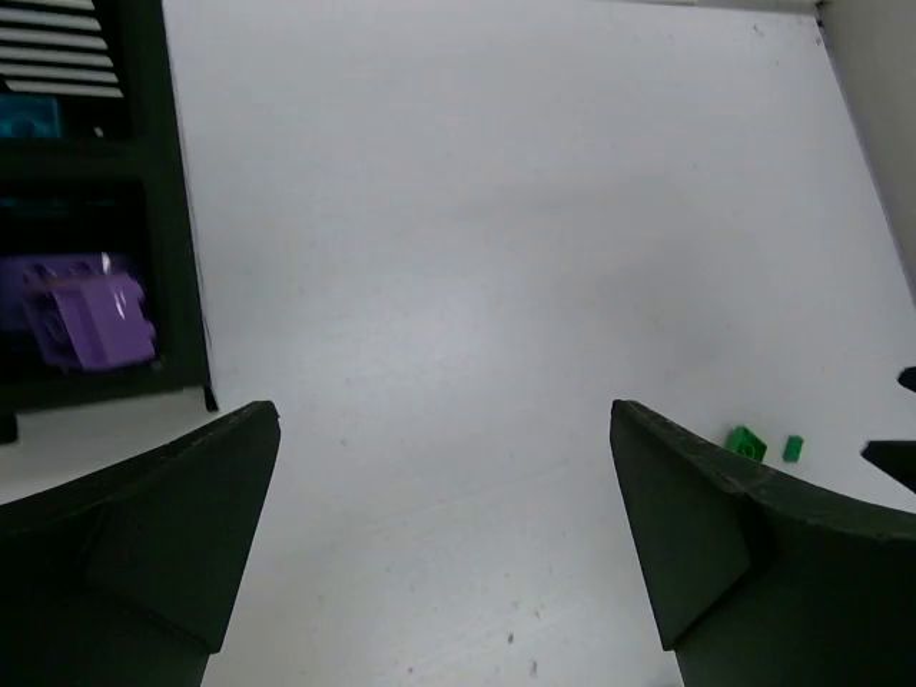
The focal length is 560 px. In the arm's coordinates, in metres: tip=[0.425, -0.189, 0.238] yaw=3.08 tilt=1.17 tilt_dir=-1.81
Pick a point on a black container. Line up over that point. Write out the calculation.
Black container: at (161, 215)
Going straight down, the gripper lands at: (320, 457)
Error right in the picture ≈ -0.084 m
Error up in the picture ≈ 0.085 m
Picture right, in the arm's axes = (cos(yaw), sin(yaw)) = (cos(3.08), sin(3.08)) = (-0.998, 0.062)
Picture up, in the arm's axes = (-sin(yaw), cos(yaw)) = (-0.062, -0.998)
Move = error right × picture right + error up × picture up = -0.084 × (-0.998, 0.062) + 0.085 × (-0.062, -0.998) = (0.079, -0.090) m
Goal = tip + move = (0.425, -0.189) + (0.079, -0.090) = (0.504, -0.279) m
Length of the move = √(0.079² + (-0.090)²) = 0.120 m
Lined up to begin with (within 0.02 m)? 0.120 ≥ 0.02, so no
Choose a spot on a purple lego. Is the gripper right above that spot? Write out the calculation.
Purple lego: at (89, 318)
Going straight down, the gripper lands at: (320, 457)
Error right in the picture ≈ -0.103 m
Error up in the picture ≈ 0.041 m
Picture right, in the arm's axes = (cos(yaw), sin(yaw)) = (cos(3.08), sin(3.08)) = (-0.998, 0.062)
Picture up, in the arm's axes = (-sin(yaw), cos(yaw)) = (-0.062, -0.998)
Move = error right × picture right + error up × picture up = -0.103 × (-0.998, 0.062) + 0.041 × (-0.062, -0.998) = (0.100, -0.047) m
Goal = tip + move = (0.425, -0.189) + (0.100, -0.047) = (0.525, -0.236) m
Length of the move = √(0.100² + (-0.047)²) = 0.110 m
Lined up (within 0.02 m)? 0.110 ≥ 0.02, so no
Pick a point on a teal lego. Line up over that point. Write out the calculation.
Teal lego: at (29, 115)
Going straight down, the gripper lands at: (320, 457)
Error right in the picture ≈ -0.161 m
Error up in the picture ≈ 0.165 m
Picture right, in the arm's axes = (cos(yaw), sin(yaw)) = (cos(3.08), sin(3.08)) = (-0.998, 0.062)
Picture up, in the arm's axes = (-sin(yaw), cos(yaw)) = (-0.062, -0.998)
Move = error right × picture right + error up × picture up = -0.161 × (-0.998, 0.062) + 0.165 × (-0.062, -0.998) = (0.150, -0.175) m
Goal = tip + move = (0.425, -0.189) + (0.150, -0.175) = (0.575, -0.364) m
Length of the move = √(0.150² + (-0.175)²) = 0.230 m
Lined up to begin with (within 0.02 m)? 0.230 ≥ 0.02, so no
